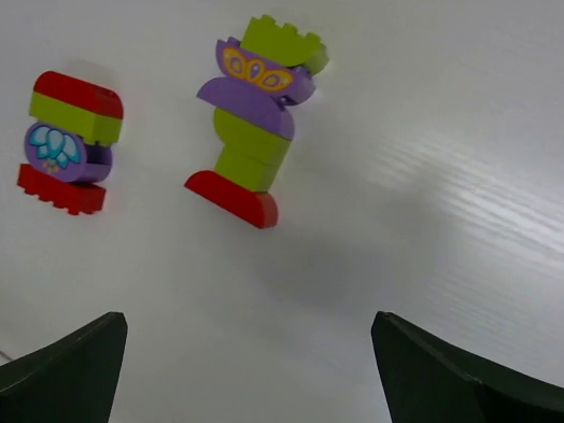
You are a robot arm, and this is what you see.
Input: Suppose a toy car drives from the yellow-green brick seen at column 99, row 129 straight to the photo's left side. Does it have to cross the middle of the photo? Return JSON.
Output: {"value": "no"}
Input: Looking at this photo directly, which side of the picture is the purple flower-printed brick seen at column 56, row 151 on, left or right? Return JSON.
Output: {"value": "left"}
